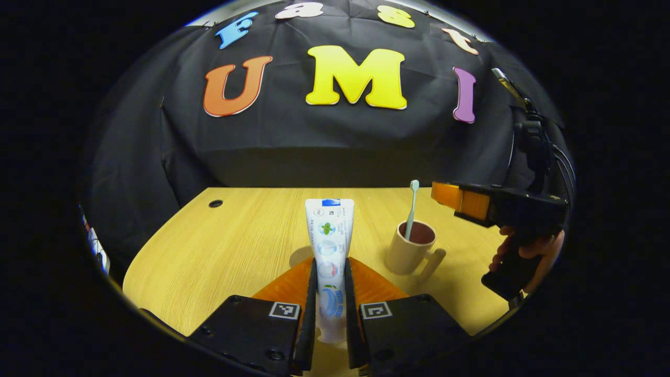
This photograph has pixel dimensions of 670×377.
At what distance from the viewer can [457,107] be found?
43.3 centimetres

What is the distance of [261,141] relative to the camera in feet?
1.616

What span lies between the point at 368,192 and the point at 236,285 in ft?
1.621

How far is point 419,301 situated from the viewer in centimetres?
6.3

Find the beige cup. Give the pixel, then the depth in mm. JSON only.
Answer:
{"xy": [407, 257], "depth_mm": 230}

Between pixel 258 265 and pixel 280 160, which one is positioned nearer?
pixel 258 265

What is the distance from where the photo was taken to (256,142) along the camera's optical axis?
492 millimetres

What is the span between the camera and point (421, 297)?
67mm

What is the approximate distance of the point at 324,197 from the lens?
1.739 ft

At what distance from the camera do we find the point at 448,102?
440mm

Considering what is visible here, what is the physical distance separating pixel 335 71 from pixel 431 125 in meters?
0.403

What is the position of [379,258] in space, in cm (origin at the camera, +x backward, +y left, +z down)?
(-29.9, -8.8, 14.2)

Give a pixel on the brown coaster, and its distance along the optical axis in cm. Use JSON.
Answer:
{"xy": [298, 257], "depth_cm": 29.4}

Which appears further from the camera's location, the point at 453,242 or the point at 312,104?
the point at 312,104

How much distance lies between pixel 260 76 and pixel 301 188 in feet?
1.619

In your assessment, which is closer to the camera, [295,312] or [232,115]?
[295,312]

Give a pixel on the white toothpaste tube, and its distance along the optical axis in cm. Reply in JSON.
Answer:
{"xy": [329, 230], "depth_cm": 12.6}

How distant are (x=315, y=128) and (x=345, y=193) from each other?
0.864ft

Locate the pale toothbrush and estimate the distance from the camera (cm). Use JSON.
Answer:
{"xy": [412, 207], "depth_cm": 24.9}

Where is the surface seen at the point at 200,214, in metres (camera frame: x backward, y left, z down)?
(-0.382, 0.400, 0.068)

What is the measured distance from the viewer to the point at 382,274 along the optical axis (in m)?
0.263

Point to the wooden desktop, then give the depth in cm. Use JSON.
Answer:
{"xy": [235, 235], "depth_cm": 33.2}
